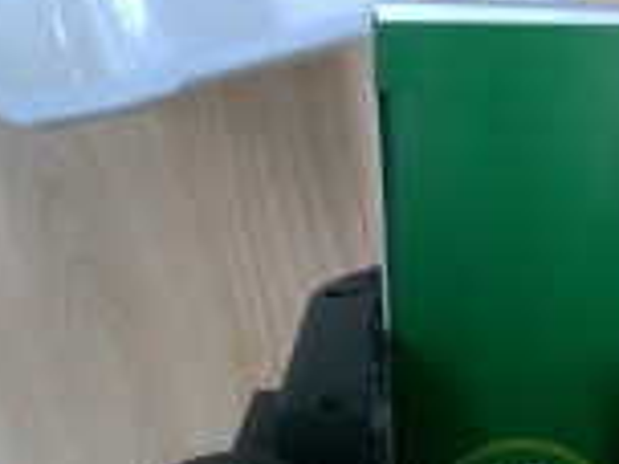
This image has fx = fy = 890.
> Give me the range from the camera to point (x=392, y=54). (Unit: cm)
Roughly 8.0cm from the viewpoint.
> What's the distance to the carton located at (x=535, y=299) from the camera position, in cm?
8.4cm from the camera.
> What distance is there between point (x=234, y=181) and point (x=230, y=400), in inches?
approx 3.5in
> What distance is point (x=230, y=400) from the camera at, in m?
That's 0.364m.
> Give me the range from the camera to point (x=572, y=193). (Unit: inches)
Estimated at 3.2in.
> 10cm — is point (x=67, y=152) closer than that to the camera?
no
